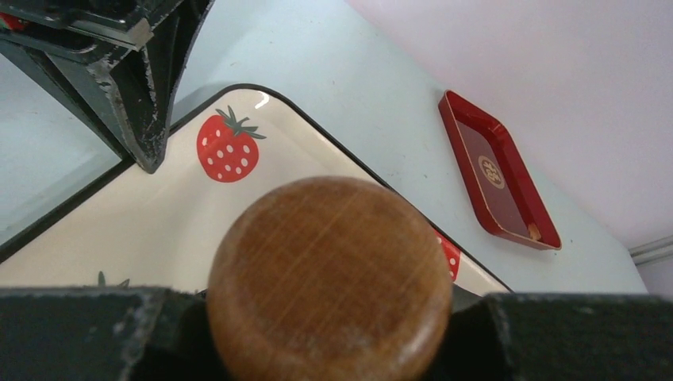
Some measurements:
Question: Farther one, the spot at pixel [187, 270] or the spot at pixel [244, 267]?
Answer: The spot at pixel [187, 270].

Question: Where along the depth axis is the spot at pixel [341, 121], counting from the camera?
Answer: 34.2 centimetres.

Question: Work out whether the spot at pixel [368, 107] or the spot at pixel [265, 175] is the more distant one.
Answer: The spot at pixel [368, 107].

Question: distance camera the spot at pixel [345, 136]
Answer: 33.4 centimetres.

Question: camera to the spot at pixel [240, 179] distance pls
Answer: 23.4 centimetres.

